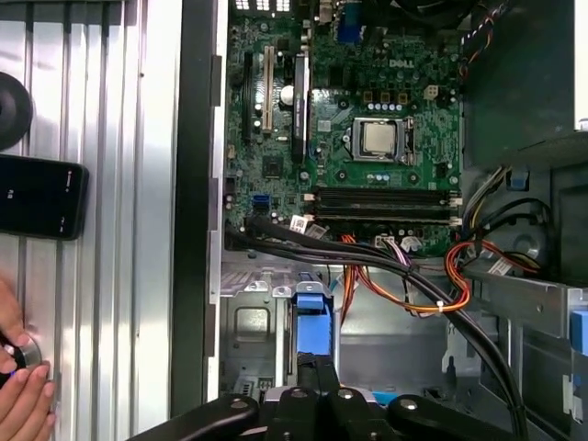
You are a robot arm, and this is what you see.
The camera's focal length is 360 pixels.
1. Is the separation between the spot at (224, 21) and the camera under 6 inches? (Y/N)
N.
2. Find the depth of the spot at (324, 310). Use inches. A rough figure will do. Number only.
9
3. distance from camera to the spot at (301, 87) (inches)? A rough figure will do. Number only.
12
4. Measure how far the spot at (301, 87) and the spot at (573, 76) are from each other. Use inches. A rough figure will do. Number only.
8
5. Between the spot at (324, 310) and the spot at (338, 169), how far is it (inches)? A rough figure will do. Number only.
7
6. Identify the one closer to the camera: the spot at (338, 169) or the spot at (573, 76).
spot at (573, 76)
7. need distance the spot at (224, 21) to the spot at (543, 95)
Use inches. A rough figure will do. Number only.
9
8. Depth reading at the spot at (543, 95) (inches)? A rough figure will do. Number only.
11
